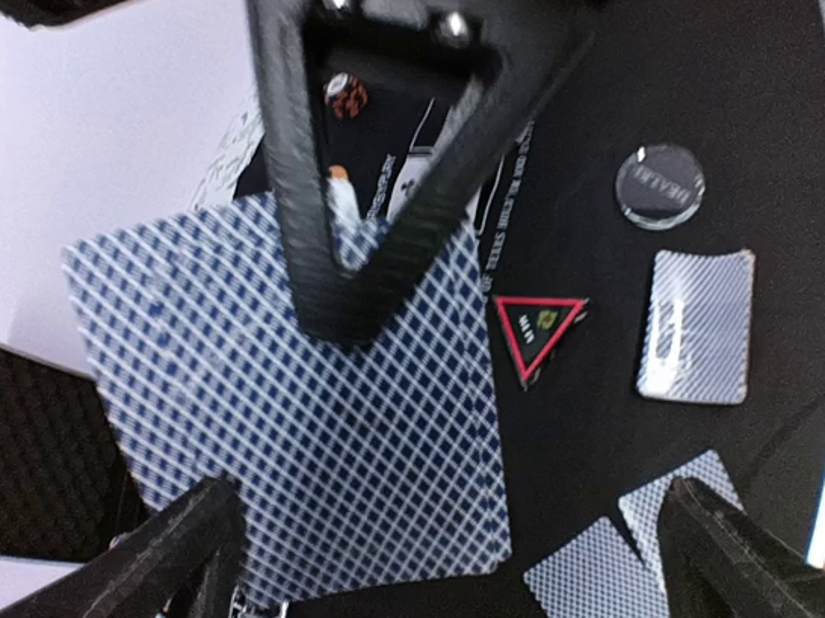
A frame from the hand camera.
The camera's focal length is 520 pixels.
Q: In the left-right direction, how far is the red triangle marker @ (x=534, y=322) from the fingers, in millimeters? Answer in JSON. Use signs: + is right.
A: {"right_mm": 54}
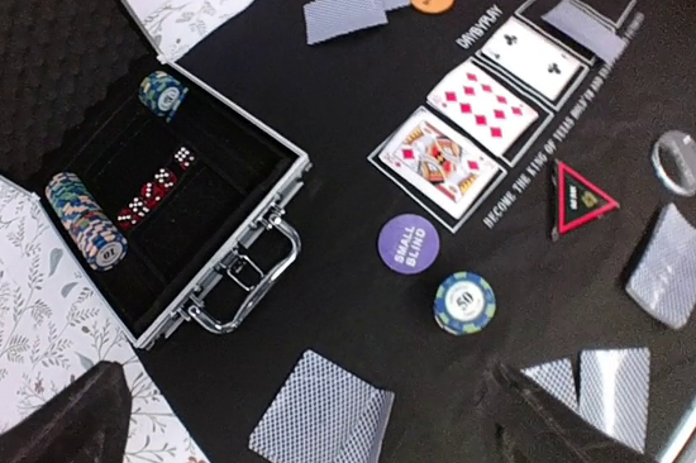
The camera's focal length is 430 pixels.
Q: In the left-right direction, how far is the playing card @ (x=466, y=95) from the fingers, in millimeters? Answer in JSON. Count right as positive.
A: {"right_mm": 145}
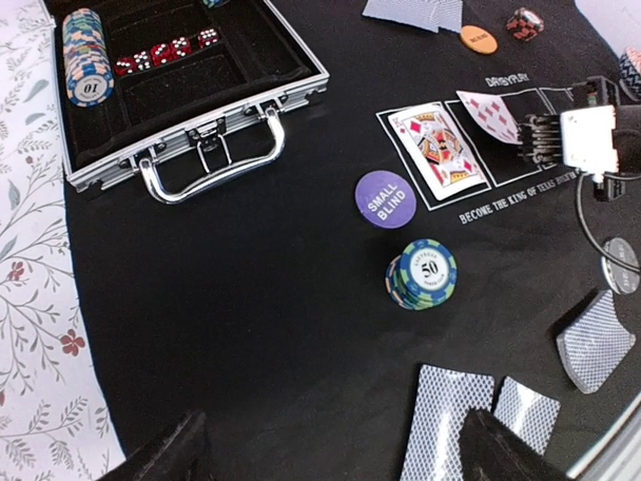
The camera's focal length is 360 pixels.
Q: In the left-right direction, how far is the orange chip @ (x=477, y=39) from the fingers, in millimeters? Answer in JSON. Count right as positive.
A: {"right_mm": 169}
